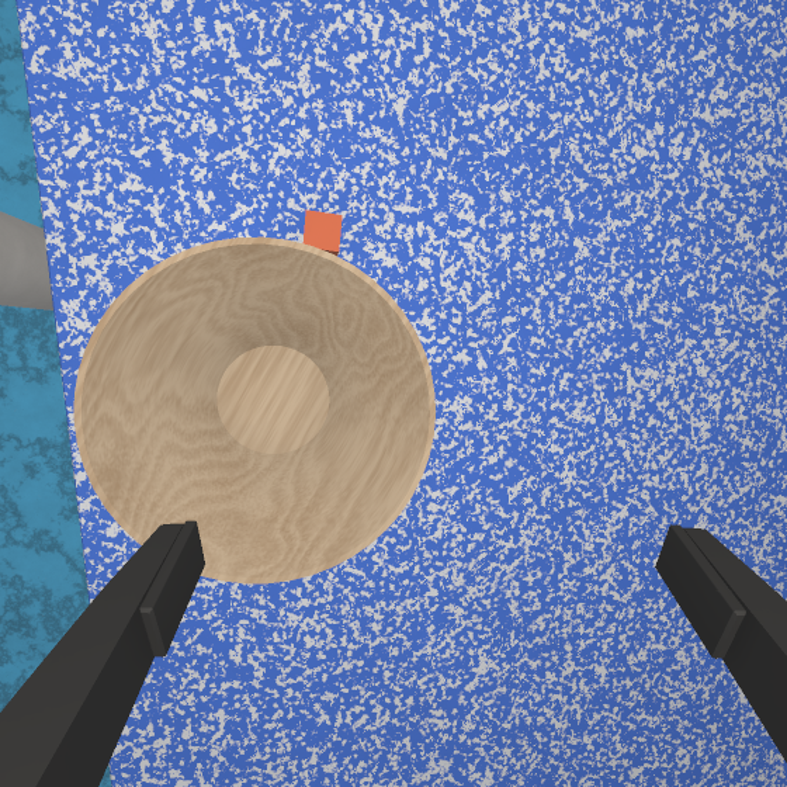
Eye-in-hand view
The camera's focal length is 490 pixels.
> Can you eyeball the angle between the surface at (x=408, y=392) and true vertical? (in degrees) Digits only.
35
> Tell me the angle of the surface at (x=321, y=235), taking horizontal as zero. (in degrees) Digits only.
0
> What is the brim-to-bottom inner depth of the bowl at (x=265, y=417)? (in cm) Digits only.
10
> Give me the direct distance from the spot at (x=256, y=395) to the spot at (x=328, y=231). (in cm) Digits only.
16
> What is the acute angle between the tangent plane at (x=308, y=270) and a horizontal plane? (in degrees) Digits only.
55
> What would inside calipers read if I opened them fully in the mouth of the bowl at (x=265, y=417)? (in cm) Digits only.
25
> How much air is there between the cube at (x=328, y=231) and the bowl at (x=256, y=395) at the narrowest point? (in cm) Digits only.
5
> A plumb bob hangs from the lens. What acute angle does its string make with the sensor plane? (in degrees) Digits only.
78
